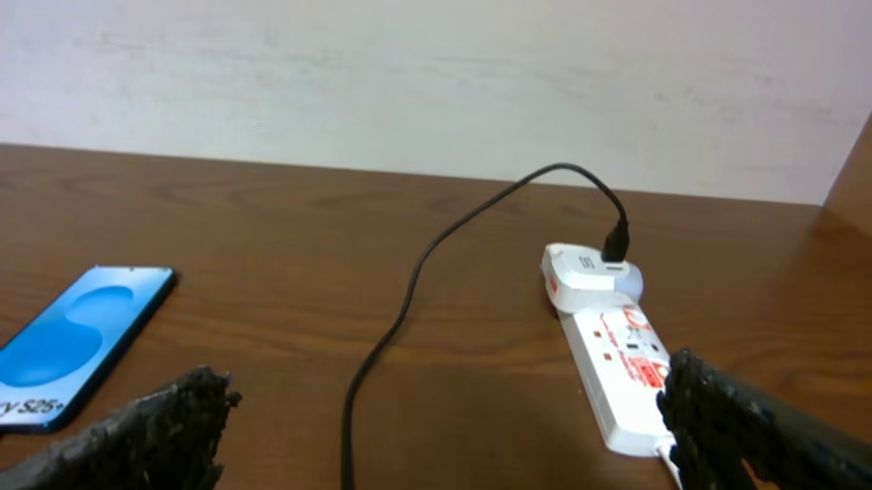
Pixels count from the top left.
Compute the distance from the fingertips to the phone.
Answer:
12.5 inches
